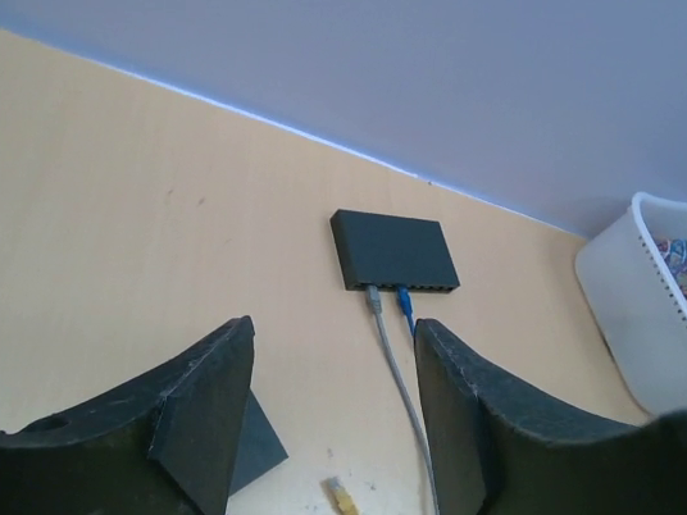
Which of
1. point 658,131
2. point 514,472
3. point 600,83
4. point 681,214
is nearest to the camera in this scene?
point 514,472

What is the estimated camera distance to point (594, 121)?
0.68 metres

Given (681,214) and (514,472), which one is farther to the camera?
(681,214)

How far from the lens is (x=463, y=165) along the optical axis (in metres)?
0.75

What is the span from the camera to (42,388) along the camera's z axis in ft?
1.27

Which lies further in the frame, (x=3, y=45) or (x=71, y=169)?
(x=3, y=45)

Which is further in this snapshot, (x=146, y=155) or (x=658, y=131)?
(x=658, y=131)

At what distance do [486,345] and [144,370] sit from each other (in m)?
0.41

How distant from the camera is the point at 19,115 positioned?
19.76 inches

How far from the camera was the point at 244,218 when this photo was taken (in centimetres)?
56.3

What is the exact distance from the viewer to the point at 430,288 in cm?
62.9

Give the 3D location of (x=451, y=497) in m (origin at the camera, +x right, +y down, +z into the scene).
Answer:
(0.022, 0.048, 0.098)

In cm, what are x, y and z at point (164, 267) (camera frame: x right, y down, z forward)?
(-17.3, 1.0, 48.8)

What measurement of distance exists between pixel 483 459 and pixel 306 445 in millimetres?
416

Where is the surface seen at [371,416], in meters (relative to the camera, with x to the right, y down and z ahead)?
(0.028, 0.163, 0.507)

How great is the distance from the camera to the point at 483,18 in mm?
558

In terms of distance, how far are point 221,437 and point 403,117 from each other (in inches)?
24.02

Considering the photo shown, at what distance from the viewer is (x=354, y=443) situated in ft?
1.58

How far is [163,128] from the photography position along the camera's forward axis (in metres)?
0.58

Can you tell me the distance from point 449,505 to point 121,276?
42.7cm

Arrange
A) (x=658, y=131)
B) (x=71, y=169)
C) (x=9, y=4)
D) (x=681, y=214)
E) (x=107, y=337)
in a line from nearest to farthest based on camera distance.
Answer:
(x=107, y=337), (x=71, y=169), (x=9, y=4), (x=658, y=131), (x=681, y=214)

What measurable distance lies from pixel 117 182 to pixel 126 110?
0.10 metres

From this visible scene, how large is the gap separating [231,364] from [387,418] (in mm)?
421
